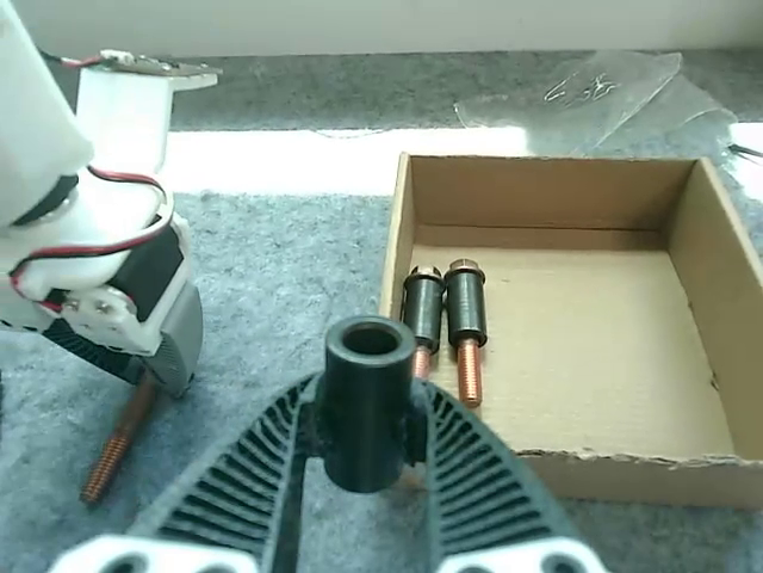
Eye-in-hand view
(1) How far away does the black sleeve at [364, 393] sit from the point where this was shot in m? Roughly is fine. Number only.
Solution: 0.10
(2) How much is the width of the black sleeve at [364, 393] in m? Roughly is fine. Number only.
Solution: 0.02
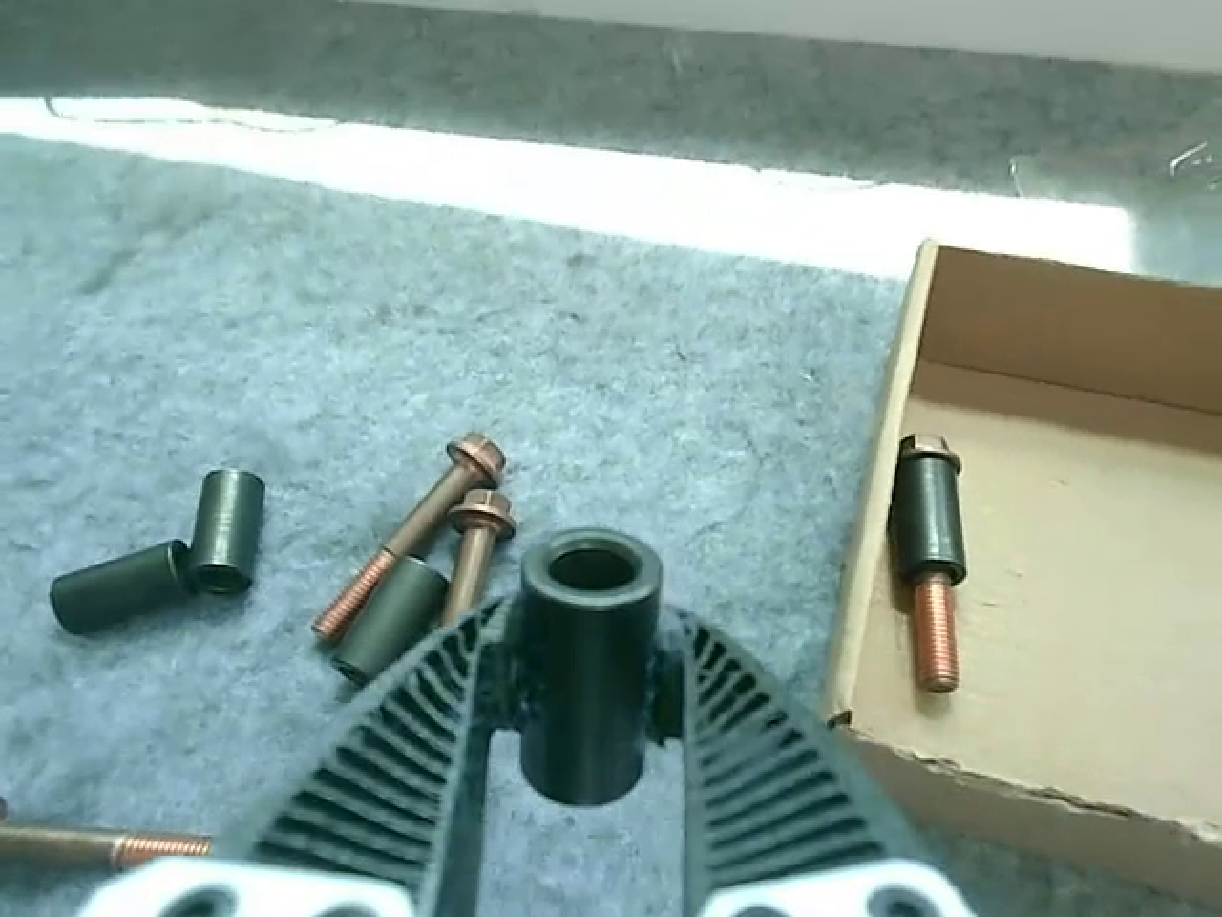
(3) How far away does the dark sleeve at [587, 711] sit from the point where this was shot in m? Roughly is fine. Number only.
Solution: 0.11
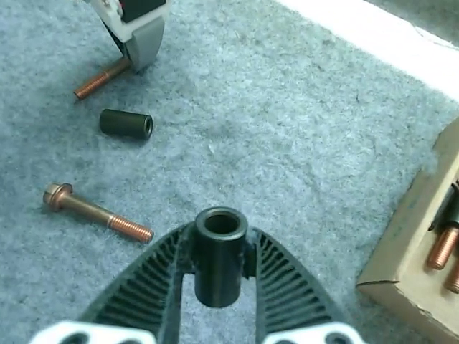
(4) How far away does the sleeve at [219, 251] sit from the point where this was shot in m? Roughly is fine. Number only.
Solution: 0.11
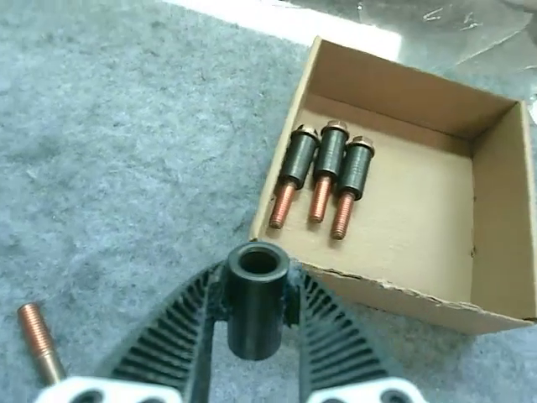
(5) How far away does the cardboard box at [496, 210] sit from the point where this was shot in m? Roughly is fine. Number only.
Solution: 0.24
